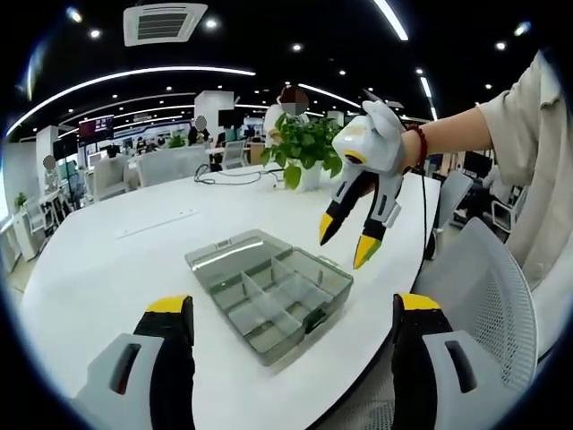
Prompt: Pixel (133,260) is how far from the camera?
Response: Relative to the camera, pixel (133,260) sits at a depth of 0.297 metres.

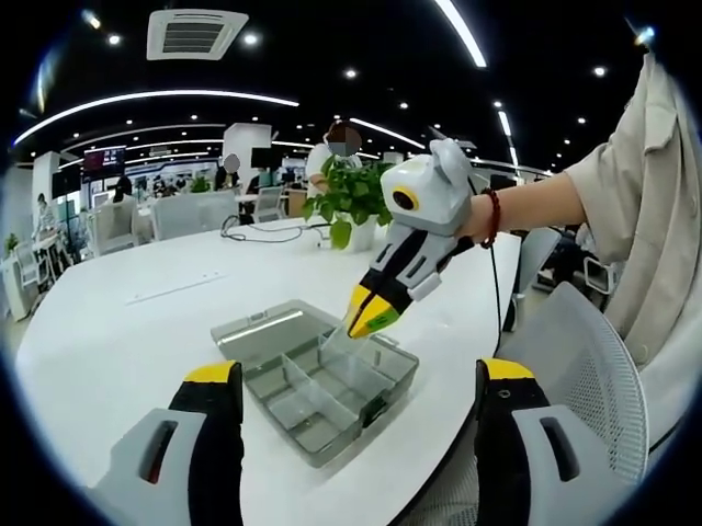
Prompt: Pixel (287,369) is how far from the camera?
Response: Relative to the camera, pixel (287,369) sits at a depth of 0.234 metres.

